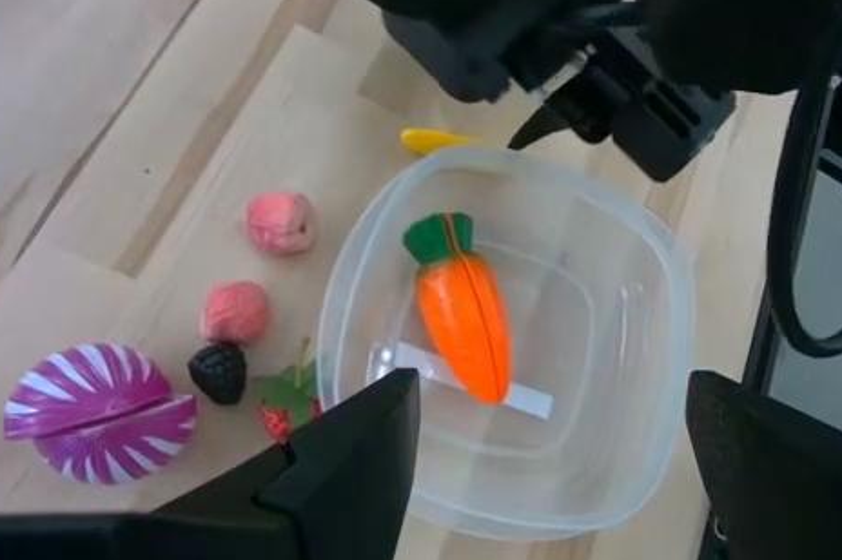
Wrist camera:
A cursor meant for the dark berry was placed on the orange carrot by mistake. Which direction, as seen in this photo, corrects it: left or right?
Answer: Left.
Suppose a pointer is wrongly resting on the dark berry instead of the orange carrot. To fix it, should it slide left or right in the picture?
Answer: Right.
